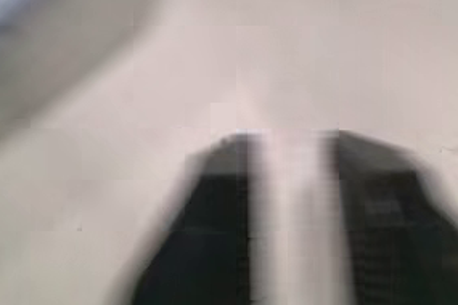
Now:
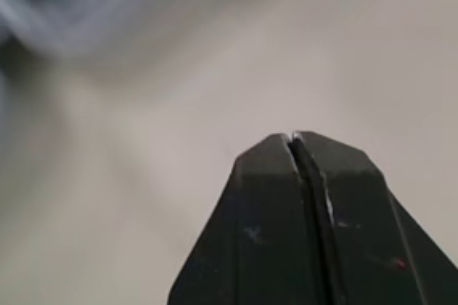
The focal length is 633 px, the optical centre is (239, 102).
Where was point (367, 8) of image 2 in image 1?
out of view
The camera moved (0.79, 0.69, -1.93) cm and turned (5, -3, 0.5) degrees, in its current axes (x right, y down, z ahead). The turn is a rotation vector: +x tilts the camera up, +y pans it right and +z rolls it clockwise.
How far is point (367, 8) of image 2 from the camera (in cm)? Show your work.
Match in image 1: out of view, so can't triangulate
Depth ~ 14.4 cm
